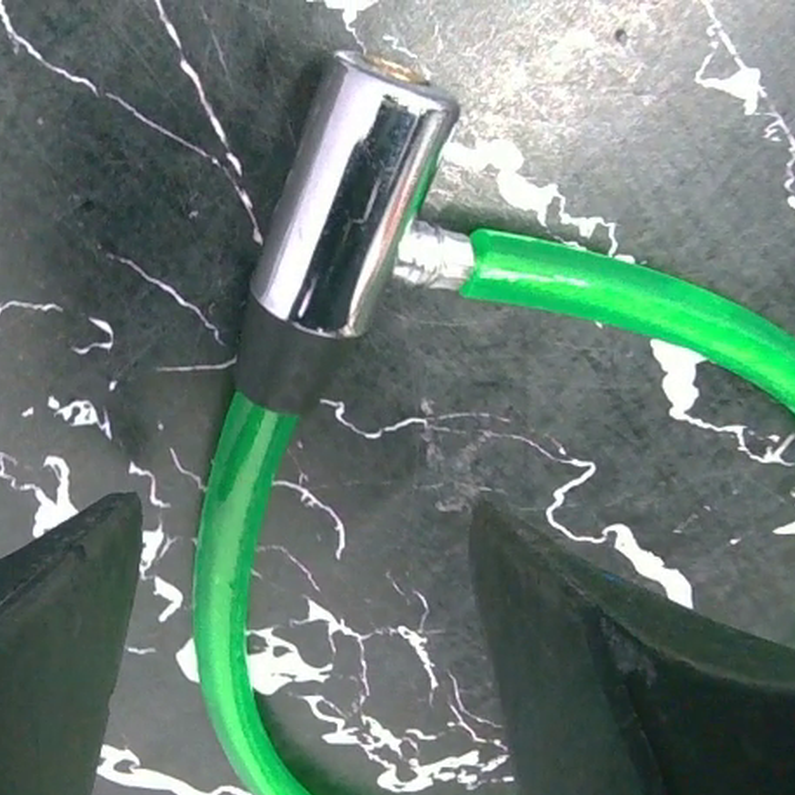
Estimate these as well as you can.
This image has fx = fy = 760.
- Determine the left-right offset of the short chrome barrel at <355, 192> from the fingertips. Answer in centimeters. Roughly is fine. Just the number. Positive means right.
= 1
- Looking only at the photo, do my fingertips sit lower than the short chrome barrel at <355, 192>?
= yes
